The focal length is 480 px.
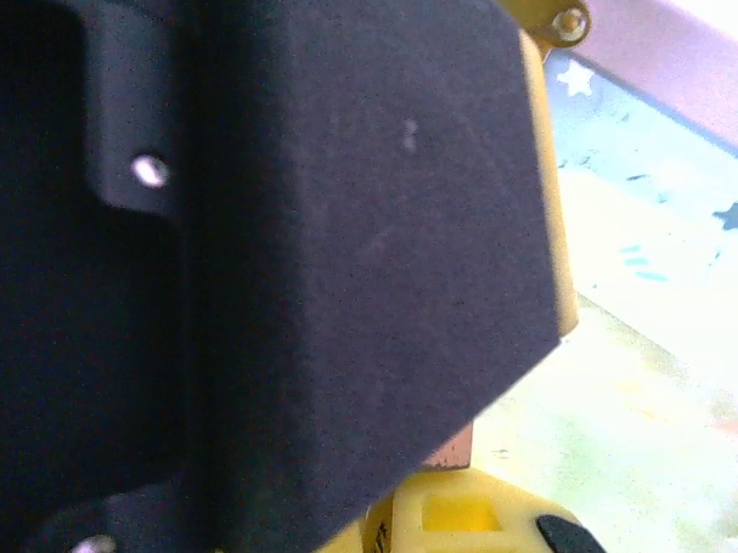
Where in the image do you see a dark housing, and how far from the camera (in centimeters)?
(280, 232), 3.1 centimeters

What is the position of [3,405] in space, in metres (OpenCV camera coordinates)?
(-0.022, 0.008, 0.028)

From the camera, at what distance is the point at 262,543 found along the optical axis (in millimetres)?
31

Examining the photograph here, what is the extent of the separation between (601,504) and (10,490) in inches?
4.86

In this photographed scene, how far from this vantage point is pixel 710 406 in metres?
0.125

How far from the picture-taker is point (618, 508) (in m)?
0.114

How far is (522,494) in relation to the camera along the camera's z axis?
0.069 meters

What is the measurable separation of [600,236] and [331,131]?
0.124m

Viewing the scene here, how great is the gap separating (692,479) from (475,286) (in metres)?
0.117

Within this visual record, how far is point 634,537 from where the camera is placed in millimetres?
112

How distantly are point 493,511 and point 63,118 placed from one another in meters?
0.067

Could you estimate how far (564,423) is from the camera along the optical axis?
12.0 centimetres

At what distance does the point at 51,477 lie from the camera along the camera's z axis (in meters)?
0.030

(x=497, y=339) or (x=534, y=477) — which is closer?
(x=497, y=339)

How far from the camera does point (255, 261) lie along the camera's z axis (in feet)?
0.105

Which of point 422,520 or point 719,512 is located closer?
point 422,520

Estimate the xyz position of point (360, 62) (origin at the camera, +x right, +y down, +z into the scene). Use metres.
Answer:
(-0.001, -0.016, 0.036)
